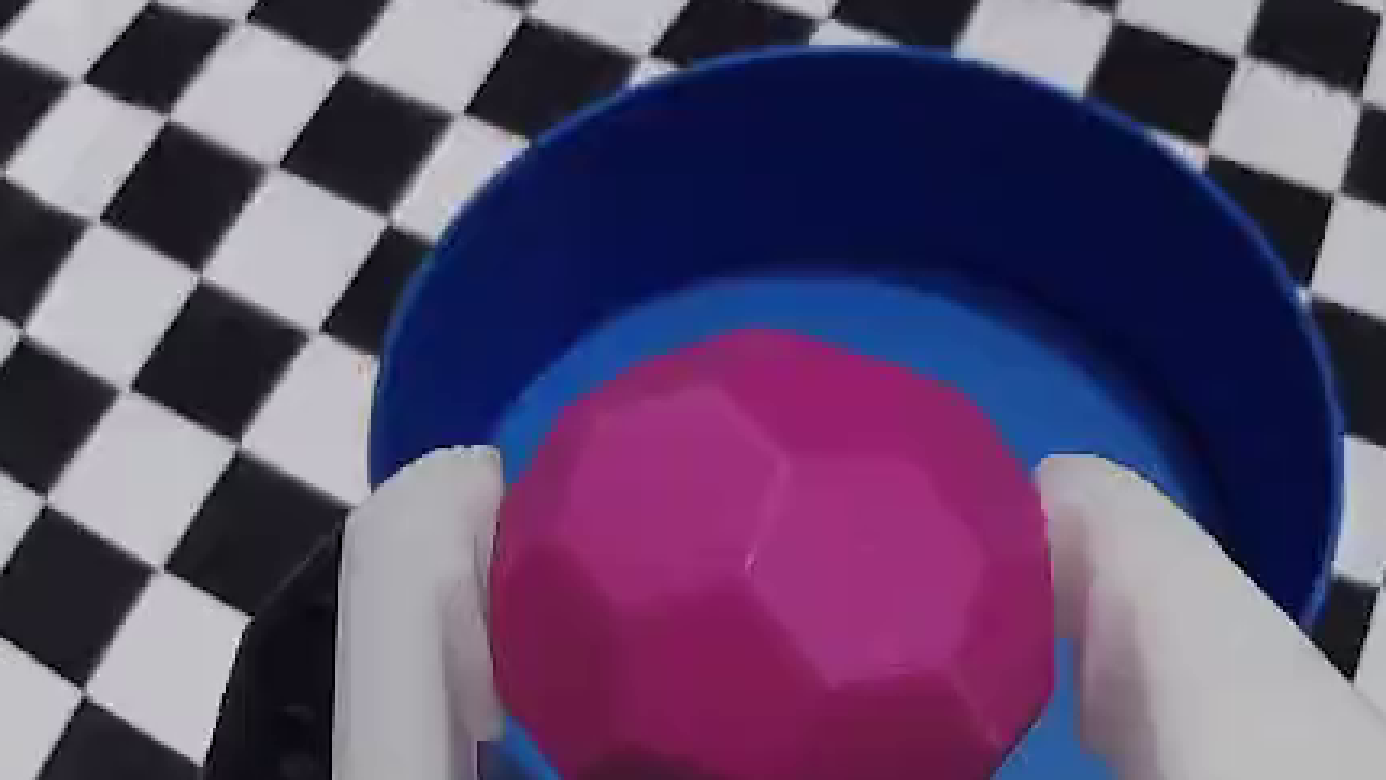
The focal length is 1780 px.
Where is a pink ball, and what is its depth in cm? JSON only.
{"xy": [768, 597], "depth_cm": 9.8}
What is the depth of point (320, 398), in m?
0.22
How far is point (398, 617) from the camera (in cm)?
10.1
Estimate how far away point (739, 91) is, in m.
0.21
